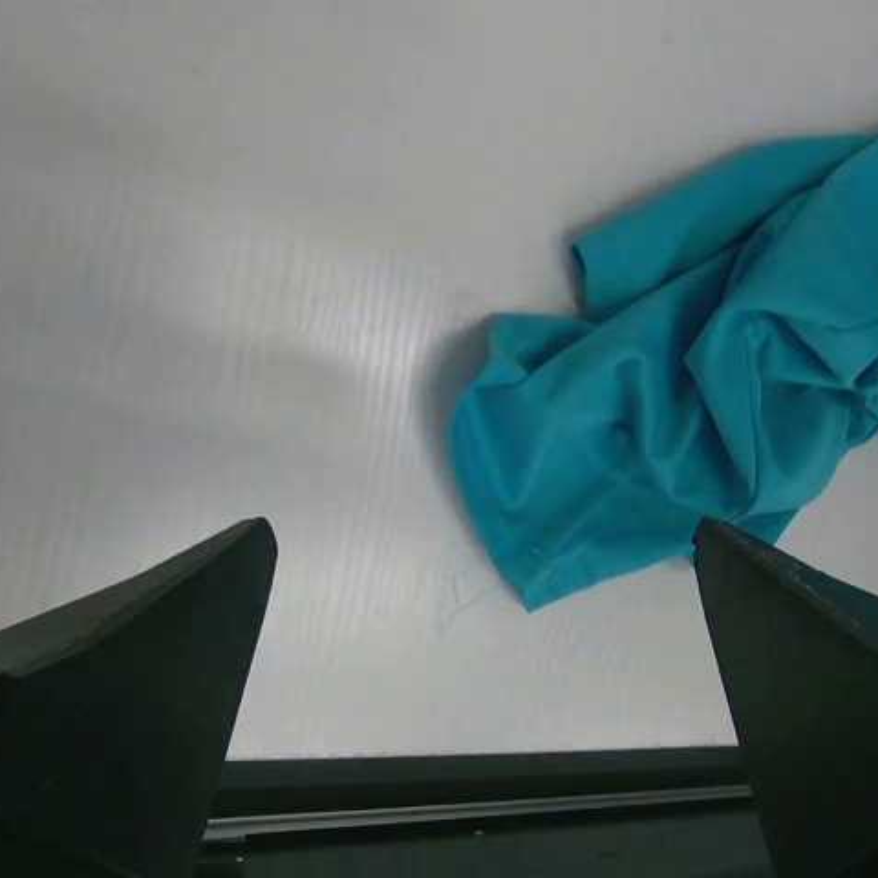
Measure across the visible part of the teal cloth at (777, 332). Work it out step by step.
Physical size ≈ 14.5 cm
Edges: (728, 159), (822, 490)
Apparent size = √((822 − 728)² + (490 − 159)²) = 344 px
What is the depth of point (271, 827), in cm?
27.8
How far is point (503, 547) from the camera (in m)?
0.284
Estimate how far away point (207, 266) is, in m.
0.227
